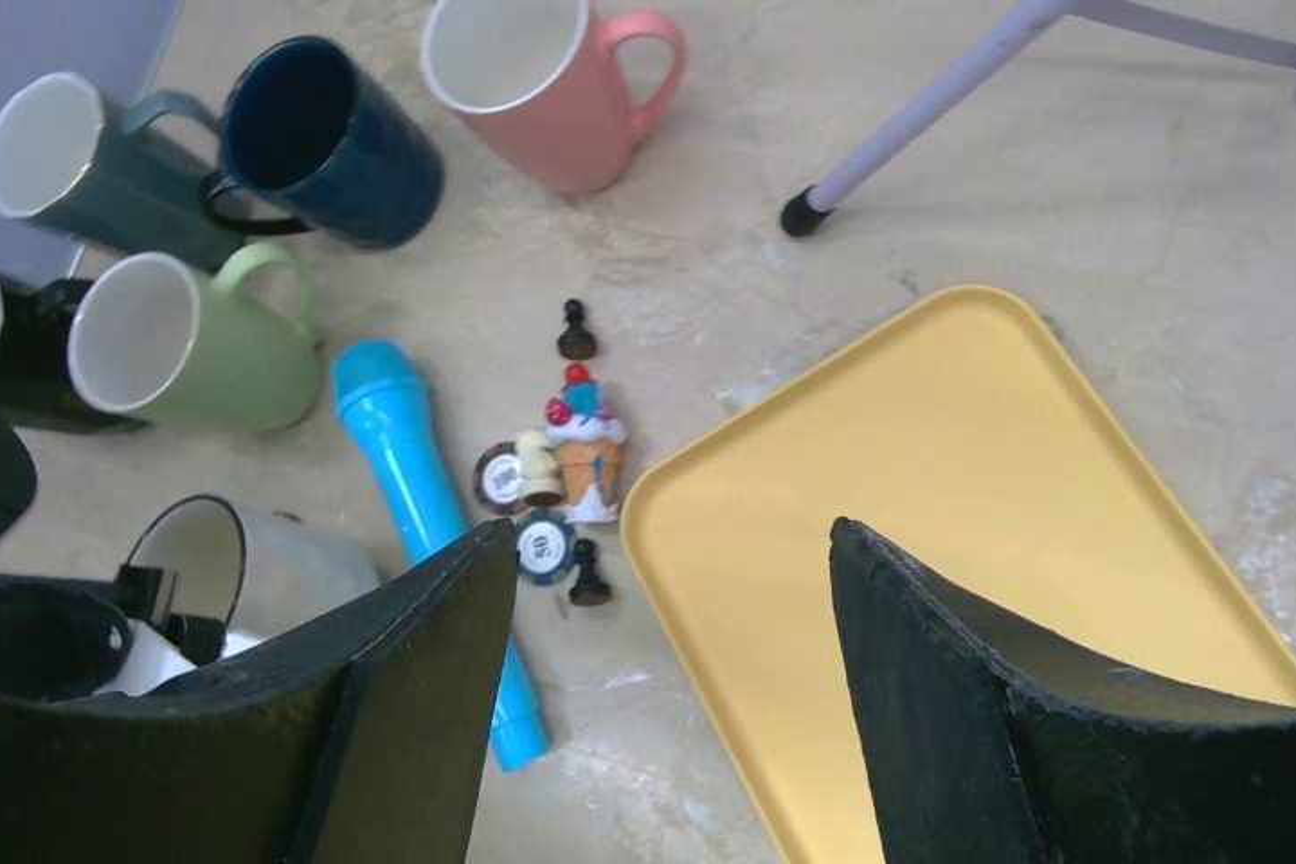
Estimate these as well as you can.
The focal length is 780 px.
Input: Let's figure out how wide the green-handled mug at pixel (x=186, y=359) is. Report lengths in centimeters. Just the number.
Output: 8
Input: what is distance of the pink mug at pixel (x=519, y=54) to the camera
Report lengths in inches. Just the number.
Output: 16
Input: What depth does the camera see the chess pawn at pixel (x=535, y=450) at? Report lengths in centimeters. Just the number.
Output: 41
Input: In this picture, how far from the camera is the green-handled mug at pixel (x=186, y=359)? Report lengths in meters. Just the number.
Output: 0.37
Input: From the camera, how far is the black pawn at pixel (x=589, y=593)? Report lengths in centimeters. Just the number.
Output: 38
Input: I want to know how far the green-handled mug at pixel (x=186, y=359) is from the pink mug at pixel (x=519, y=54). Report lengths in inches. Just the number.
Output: 9
